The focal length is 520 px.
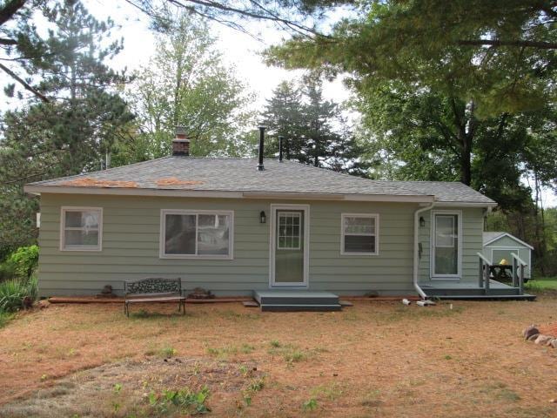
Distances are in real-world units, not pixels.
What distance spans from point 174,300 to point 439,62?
661 cm

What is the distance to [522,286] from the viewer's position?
42.0ft

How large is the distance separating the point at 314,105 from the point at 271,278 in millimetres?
23669

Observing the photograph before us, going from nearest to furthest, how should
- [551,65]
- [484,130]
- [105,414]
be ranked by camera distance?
[105,414], [551,65], [484,130]

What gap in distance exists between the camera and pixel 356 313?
34.4 feet

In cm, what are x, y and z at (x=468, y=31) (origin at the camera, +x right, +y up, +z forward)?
(236, 220, 649)

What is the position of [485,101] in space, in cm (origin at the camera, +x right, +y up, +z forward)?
(338, 176, 856)

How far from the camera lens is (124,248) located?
11.5 metres

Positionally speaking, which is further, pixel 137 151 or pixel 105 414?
pixel 137 151

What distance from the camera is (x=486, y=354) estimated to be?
7.03 m

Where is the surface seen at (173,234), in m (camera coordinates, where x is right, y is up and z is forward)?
(-2.34, -0.57, 11.67)

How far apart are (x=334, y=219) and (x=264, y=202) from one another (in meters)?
1.68

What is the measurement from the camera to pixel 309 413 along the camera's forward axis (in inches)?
180

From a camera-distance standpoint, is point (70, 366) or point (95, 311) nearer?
point (70, 366)

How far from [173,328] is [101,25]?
188 inches

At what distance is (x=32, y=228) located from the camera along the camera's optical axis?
1894 centimetres

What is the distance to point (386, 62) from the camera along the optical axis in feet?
23.7

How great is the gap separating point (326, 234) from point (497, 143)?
13.5 m

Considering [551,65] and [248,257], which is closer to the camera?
[551,65]

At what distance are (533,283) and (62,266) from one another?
54.4ft

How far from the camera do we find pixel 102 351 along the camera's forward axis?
689 cm

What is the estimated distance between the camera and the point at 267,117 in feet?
111

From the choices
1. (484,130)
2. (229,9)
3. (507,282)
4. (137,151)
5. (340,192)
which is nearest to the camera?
(229,9)
